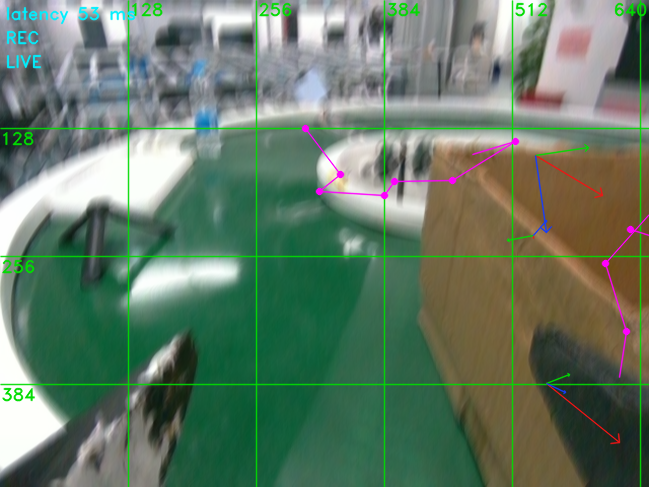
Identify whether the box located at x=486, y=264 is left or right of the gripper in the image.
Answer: Right
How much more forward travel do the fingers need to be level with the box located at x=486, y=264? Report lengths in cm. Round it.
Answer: ~16 cm
